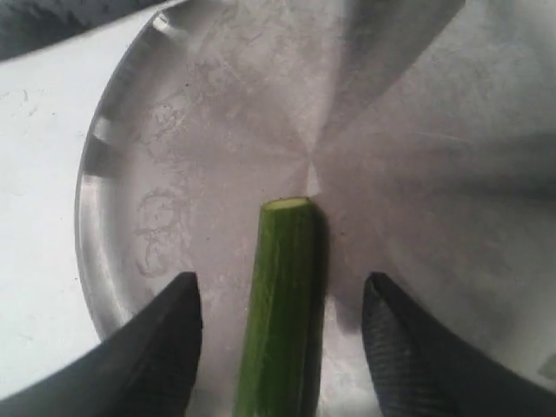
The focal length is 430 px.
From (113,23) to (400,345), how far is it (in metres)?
0.29

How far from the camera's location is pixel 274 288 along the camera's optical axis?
0.16 metres

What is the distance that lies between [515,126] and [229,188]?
5.03 inches

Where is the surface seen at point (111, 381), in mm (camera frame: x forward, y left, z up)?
(68, 26, -30)

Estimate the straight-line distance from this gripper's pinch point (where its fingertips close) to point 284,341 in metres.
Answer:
0.04

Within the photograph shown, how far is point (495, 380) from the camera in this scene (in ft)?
0.23

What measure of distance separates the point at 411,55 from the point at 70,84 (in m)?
0.23

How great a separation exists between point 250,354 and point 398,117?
115 mm

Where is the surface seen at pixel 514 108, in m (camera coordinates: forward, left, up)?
(0.169, -0.093, 0.032)

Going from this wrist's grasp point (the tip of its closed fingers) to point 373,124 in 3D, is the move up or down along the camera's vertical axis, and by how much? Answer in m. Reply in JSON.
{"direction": "up", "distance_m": 0.061}

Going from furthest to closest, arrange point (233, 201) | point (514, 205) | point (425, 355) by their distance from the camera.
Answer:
point (233, 201) > point (514, 205) > point (425, 355)

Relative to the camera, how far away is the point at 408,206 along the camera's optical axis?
0.576ft

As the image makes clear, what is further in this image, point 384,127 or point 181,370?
point 384,127

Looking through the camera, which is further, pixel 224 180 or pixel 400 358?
pixel 224 180

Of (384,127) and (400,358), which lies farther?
(384,127)

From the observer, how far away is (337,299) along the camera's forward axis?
0.18 m

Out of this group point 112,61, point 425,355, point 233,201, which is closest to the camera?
point 425,355

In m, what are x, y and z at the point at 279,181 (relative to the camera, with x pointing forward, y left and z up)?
(0.204, -0.001, 0.004)

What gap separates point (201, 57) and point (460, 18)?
13.3 centimetres

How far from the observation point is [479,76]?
0.18 m

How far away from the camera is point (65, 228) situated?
0.855 feet

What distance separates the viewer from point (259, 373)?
152 millimetres

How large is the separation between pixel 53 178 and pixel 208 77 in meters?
0.13

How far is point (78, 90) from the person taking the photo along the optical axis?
29.4 centimetres

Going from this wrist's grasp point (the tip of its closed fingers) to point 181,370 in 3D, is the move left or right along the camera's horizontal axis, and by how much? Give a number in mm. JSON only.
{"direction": "left", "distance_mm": 23}

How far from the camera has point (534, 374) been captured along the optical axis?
0.14m

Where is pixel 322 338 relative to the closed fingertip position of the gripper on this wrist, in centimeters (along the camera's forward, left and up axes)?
(5.5, -1.7, -2.9)
